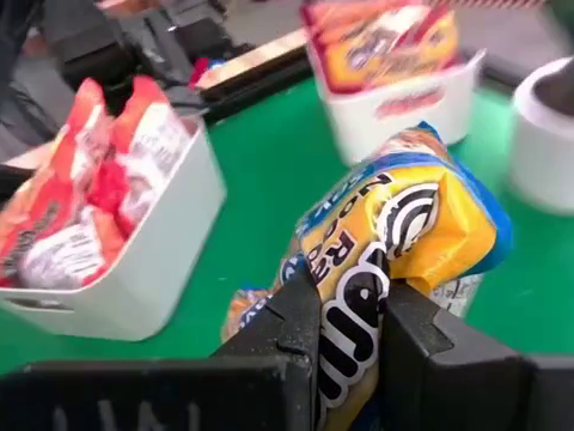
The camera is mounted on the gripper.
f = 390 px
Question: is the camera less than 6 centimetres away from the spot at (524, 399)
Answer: yep

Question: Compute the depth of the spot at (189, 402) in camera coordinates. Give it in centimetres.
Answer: I'd estimate 3.7 centimetres.

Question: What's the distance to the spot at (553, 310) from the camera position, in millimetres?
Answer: It's 230 millimetres away.

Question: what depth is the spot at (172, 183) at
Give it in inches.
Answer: About 12.3 inches from the camera.

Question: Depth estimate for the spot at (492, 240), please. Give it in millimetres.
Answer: Somewhere near 90 millimetres.

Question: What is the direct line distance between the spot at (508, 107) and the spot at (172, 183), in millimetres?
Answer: Around 330 millimetres.

